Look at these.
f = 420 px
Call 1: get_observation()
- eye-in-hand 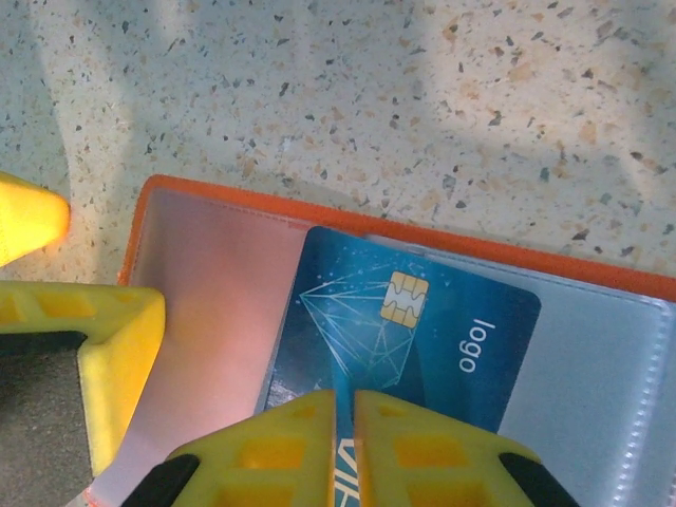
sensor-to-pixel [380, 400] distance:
83 mm.
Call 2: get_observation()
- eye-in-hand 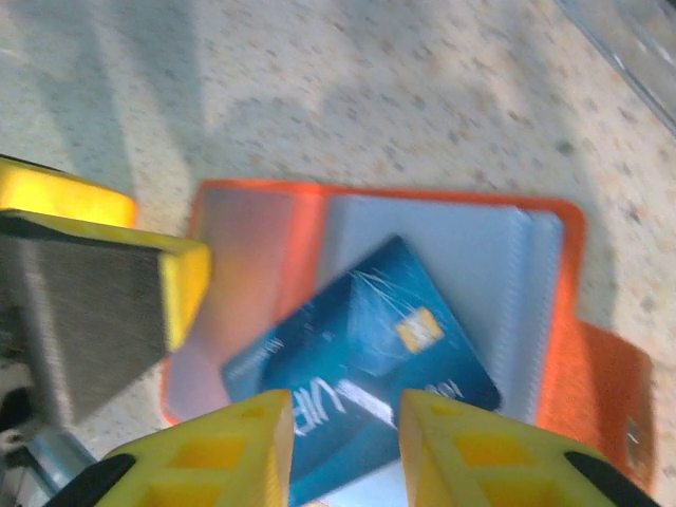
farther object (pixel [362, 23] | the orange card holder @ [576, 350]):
Pixel [362, 23].
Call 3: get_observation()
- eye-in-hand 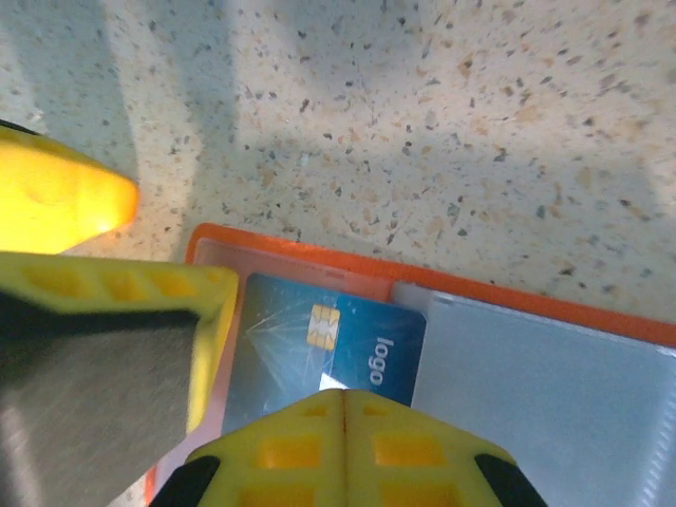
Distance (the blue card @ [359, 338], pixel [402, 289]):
18 mm.
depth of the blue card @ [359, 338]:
113 mm.
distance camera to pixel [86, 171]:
136 mm.
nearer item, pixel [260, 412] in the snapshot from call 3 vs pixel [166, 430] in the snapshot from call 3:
Pixel [166, 430] in the snapshot from call 3.
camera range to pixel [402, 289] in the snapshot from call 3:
111 mm.
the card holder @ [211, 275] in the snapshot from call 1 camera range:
115 mm.
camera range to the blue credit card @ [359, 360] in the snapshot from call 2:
131 mm.
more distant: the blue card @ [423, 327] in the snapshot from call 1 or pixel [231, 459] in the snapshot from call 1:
The blue card @ [423, 327] in the snapshot from call 1.
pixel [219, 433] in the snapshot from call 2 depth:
71 mm.
